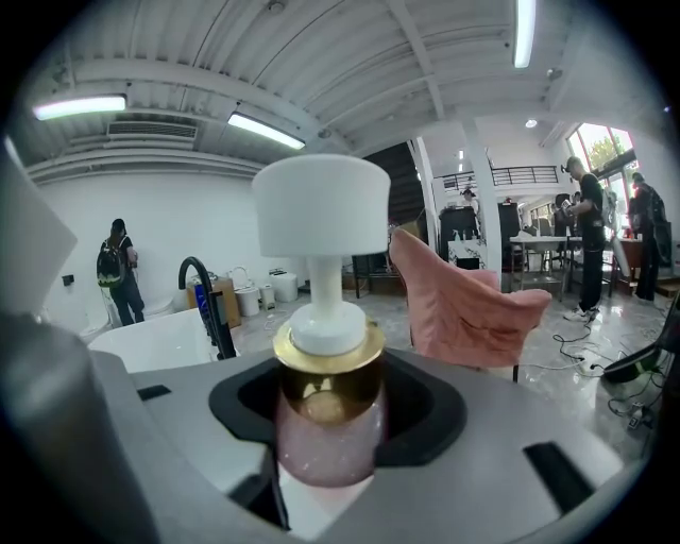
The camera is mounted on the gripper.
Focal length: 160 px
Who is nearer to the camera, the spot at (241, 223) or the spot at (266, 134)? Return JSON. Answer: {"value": "spot at (266, 134)"}
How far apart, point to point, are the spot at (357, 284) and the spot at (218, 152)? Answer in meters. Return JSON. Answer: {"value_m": 3.53}
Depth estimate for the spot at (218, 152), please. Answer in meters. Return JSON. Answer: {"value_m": 2.14}
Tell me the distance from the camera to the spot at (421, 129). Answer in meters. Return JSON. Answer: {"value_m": 1.95}
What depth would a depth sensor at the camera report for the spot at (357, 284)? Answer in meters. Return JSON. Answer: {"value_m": 2.66}
